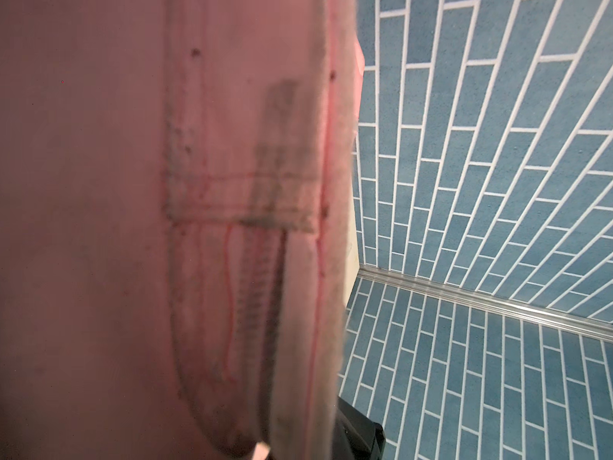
- Checking: how far is pixel x=592, y=162 from my camera right now (millimetres)? Just the number.
= 406
- Which is at less depth: pixel x=549, y=176 or pixel x=402, y=363?
= pixel x=549, y=176
- Estimate depth: pixel x=561, y=283. (in millimetres) Just the number.
= 596
- Which would the camera see as farther away: pixel x=566, y=361 or pixel x=382, y=55?
= pixel x=566, y=361
- Looking at this photo, what's the depth of pixel x=534, y=375 (millimetres)? Just the number.
= 619
